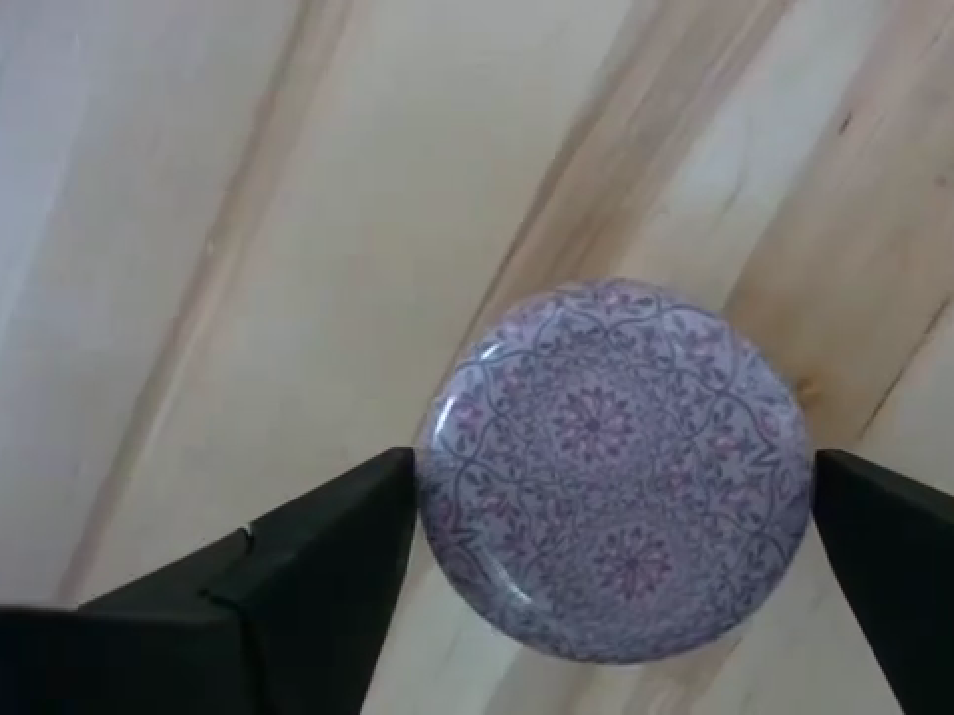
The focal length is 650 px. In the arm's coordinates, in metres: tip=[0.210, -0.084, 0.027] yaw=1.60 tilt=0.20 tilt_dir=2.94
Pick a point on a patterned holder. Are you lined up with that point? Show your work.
Patterned holder: at (615, 457)
Going straight down, the gripper lands at: (619, 476)
Gap right in the image ≈ -0.003 m
Gap up in the image ≈ 0.008 m
Image right, in the arm's axes = (cos(yaw), sin(yaw)) = (cos(1.60), sin(1.60)) = (-0.029, 1.000)
Image up, in the arm's axes = (-sin(yaw), cos(yaw)) = (-1.000, -0.029)
Move = gap right * image right + gap up * image up = -0.003 * (-0.029, 1.000) + 0.008 * (-1.000, -0.029) = (-0.008, -0.003) m
Target = tip + move = (0.210, -0.084) + (-0.008, -0.003) = (0.202, -0.087) m
Distance to move = sqrt((-0.008)^2 + (-0.003)^2) = 0.009 m
Lined up (within 0.02 m)? 0.009 < 0.02, so yes
